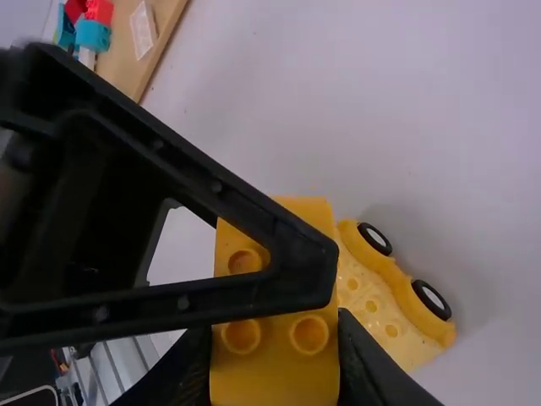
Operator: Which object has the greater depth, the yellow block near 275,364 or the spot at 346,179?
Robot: The spot at 346,179.
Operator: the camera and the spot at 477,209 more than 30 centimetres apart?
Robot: No.
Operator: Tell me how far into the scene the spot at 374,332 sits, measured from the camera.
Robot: About 18.4 centimetres.
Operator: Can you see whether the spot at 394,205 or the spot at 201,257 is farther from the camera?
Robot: The spot at 201,257.
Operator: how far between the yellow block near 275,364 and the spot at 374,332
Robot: About 12.3 centimetres.
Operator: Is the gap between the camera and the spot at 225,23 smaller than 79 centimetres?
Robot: Yes.
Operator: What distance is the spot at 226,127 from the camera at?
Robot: About 31.6 centimetres.
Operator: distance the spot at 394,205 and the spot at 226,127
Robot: About 17.4 centimetres.
